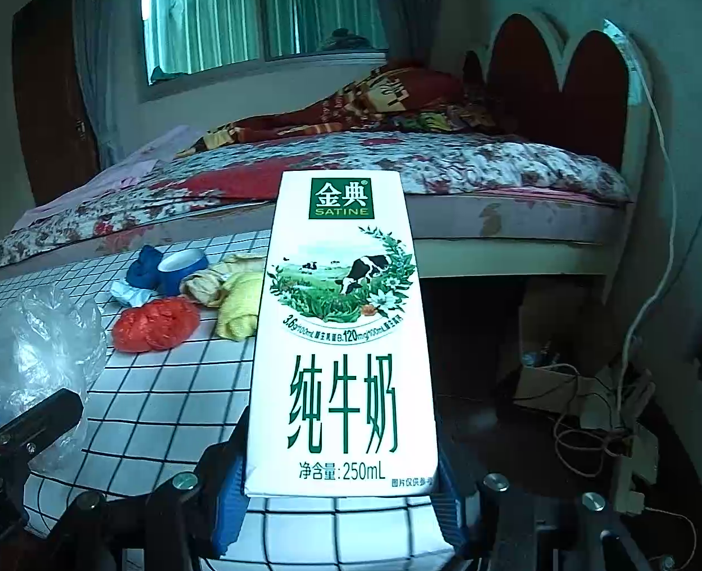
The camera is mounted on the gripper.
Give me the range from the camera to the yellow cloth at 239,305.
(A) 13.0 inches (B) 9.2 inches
(A)

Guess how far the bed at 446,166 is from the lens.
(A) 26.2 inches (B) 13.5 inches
(A)

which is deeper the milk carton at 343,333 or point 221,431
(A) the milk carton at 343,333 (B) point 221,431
(B)

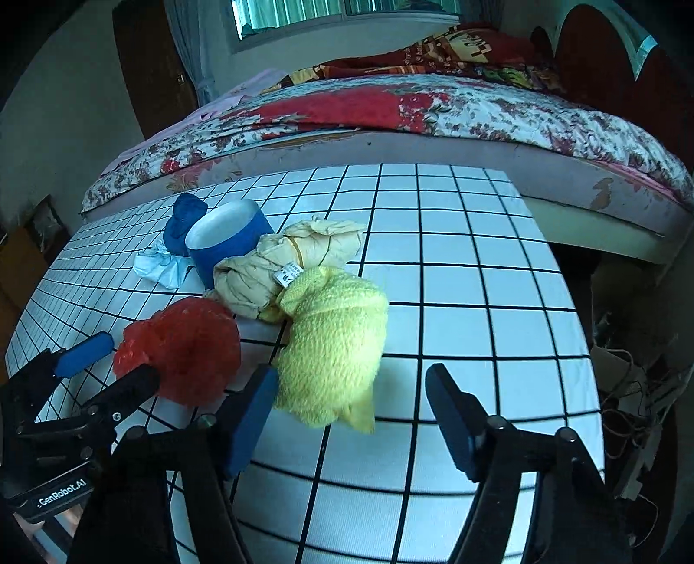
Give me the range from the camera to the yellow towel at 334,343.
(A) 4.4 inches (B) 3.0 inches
(A)

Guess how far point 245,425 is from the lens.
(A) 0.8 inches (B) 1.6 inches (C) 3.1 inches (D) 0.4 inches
(C)

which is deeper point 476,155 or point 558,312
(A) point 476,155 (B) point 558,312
(A)

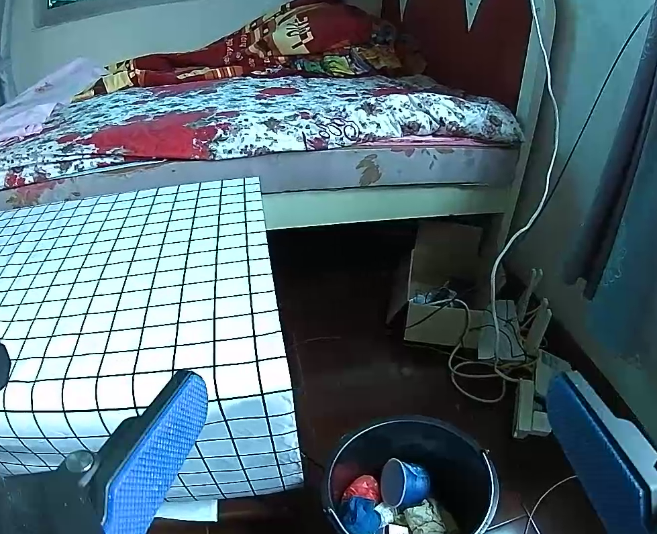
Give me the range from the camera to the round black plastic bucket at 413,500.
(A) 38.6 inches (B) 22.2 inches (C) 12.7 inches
(B)

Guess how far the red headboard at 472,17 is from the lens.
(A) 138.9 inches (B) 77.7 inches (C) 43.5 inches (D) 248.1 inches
(C)

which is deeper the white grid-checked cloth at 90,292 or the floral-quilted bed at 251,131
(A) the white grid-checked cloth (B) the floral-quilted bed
(B)

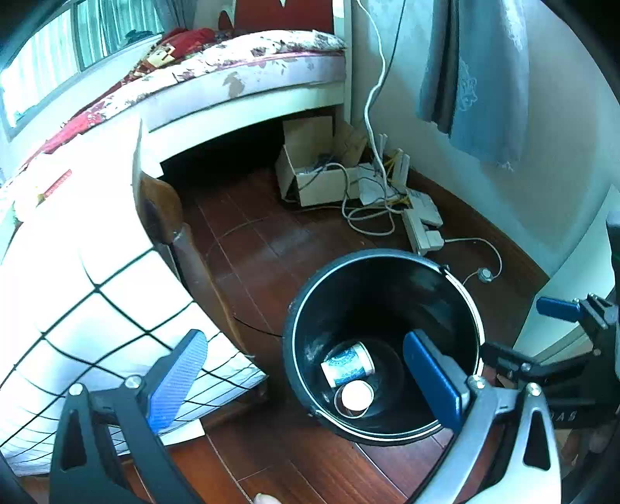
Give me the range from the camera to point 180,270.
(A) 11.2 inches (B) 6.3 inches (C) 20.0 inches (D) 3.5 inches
(C)

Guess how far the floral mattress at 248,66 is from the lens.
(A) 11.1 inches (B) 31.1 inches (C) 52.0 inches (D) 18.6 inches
(D)

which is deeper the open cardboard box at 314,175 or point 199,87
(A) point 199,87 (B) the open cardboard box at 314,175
(B)

